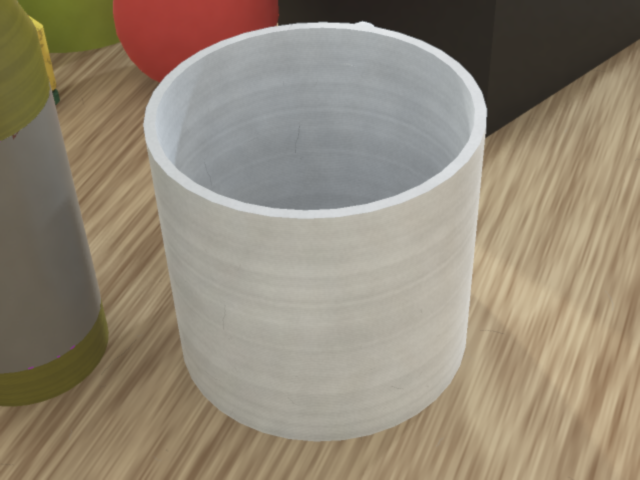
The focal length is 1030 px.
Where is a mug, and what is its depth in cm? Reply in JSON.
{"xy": [327, 279], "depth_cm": 25.2}
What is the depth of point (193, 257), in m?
0.265
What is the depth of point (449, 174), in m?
0.249
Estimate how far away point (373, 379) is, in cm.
27.9
